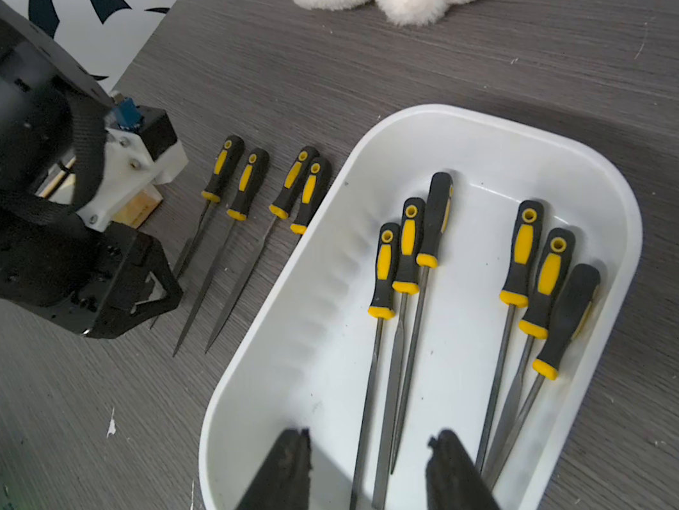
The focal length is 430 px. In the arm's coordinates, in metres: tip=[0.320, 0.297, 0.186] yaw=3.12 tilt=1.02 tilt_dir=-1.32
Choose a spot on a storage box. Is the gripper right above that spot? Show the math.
Storage box: pixel (624, 216)
Where the gripper would land: (502, 456)
Offset right in the image ~ 0.076 m
Offset up in the image ~ 0.090 m
Image right, in the arm's axes = (cos(yaw), sin(yaw)) = (cos(3.12), sin(3.12)) = (-1.000, 0.022)
Image up, in the arm's axes = (-sin(yaw), cos(yaw)) = (-0.022, -1.000)
Move = offset right * image right + offset up * image up = 0.076 * (-1.000, 0.022) + 0.090 * (-0.022, -1.000) = (-0.078, -0.088) m
New position = tip + move = (0.320, 0.297) + (-0.078, -0.088) = (0.242, 0.209) m
Length of the move = sqrt((-0.078)**2 + (-0.088)**2) = 0.118 m
Lined up (within 0.02 m)? 0.118 >= 0.02, so no
